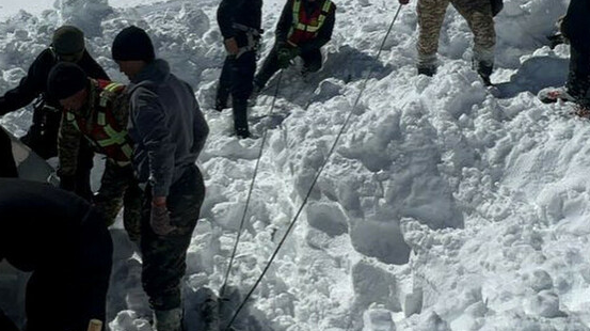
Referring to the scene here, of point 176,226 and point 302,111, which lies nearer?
point 176,226

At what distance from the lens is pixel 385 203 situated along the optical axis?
18.6 feet

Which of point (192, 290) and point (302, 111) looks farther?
point (302, 111)

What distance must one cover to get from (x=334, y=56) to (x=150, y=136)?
13.8ft

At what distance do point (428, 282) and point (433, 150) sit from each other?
1274 millimetres

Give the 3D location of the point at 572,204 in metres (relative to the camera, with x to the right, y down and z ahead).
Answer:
(1.85, 0.26, 5.13)

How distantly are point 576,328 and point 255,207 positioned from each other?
288cm

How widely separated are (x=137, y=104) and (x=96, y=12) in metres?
5.46

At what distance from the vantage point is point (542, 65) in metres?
7.02

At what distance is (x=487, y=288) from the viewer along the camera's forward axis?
15.2 feet

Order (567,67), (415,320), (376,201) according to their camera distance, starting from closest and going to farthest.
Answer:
(415,320) → (376,201) → (567,67)

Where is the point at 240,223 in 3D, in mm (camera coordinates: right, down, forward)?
(-446, 476, 6136)

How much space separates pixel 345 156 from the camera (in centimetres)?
603

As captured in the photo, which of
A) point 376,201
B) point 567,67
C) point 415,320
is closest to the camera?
point 415,320

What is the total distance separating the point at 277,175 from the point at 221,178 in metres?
0.50

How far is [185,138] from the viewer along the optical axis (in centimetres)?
457

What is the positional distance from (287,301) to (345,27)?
460cm

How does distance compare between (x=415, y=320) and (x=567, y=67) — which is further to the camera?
(x=567, y=67)

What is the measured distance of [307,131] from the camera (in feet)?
21.9

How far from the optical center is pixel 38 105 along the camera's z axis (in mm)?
6115

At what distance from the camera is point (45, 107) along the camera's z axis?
6010 millimetres

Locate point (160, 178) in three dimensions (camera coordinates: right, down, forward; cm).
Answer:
(-79, 8, 438)

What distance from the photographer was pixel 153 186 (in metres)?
4.41
